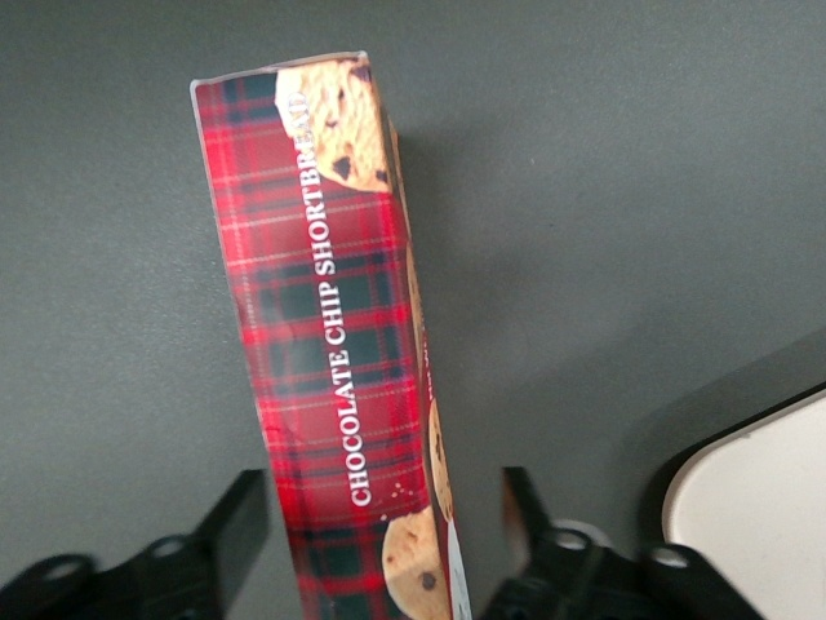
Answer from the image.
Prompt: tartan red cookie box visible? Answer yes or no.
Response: Yes.

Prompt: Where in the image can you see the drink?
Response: No drink visible.

